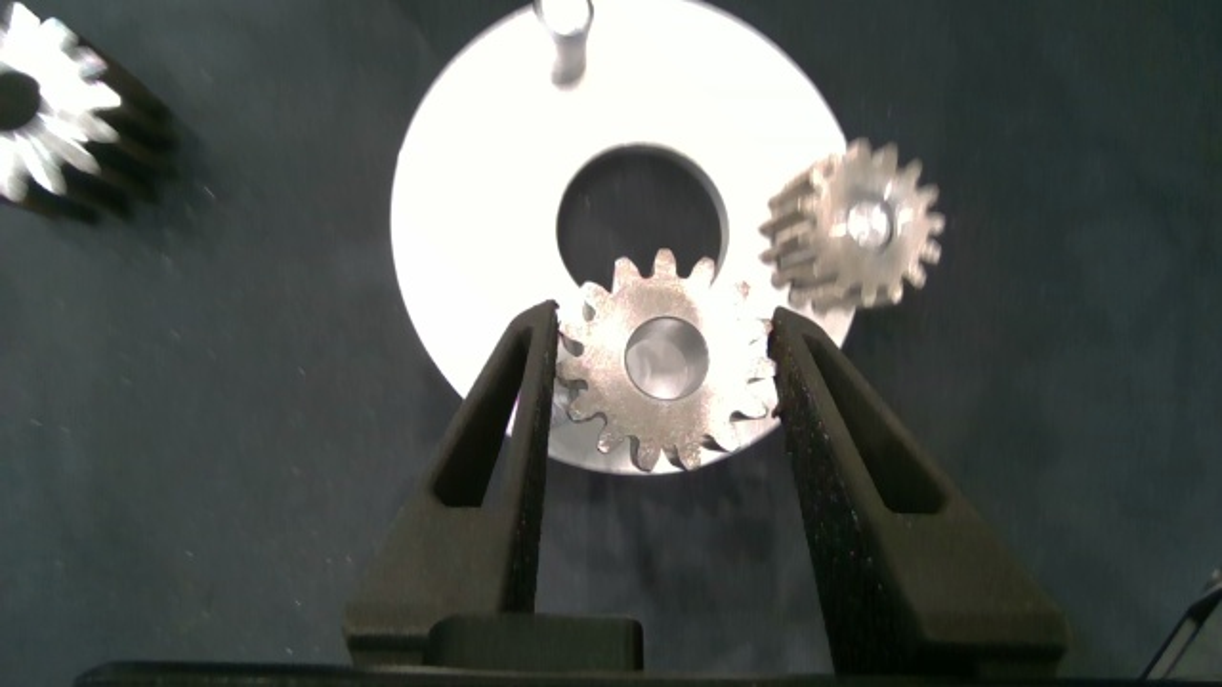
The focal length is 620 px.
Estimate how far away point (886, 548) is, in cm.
7.2
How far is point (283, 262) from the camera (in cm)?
16.3
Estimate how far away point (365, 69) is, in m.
0.168
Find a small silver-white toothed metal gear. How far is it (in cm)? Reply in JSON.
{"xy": [850, 229], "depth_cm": 14.9}
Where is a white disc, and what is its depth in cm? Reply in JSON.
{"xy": [690, 88], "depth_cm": 17.5}
